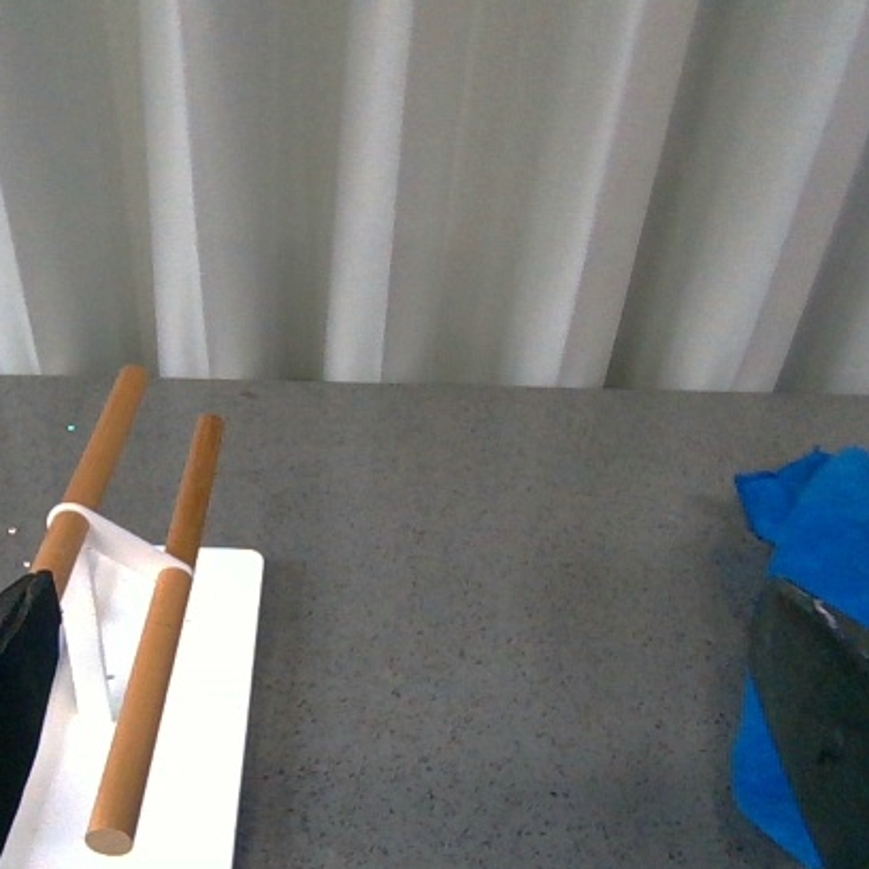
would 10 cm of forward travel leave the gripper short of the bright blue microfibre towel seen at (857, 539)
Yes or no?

Yes.

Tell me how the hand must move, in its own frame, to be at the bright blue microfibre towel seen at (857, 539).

Right: 24.1 cm, down: 16.9 cm, forward: 23.5 cm.

